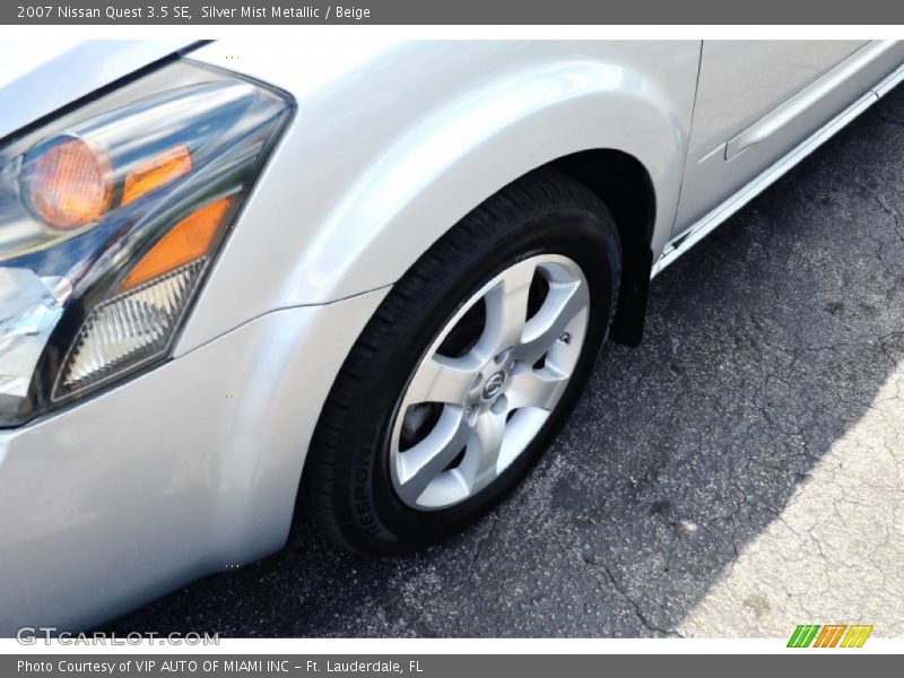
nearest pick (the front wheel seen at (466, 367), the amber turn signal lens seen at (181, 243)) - The amber turn signal lens.
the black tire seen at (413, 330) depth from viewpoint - 2.0 metres.
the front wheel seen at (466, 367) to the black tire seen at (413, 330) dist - 0.2 metres.
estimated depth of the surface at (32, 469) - 1.8 metres.
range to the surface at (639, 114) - 2.2 metres.
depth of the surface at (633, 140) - 2.2 metres.
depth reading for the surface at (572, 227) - 2.2 metres.
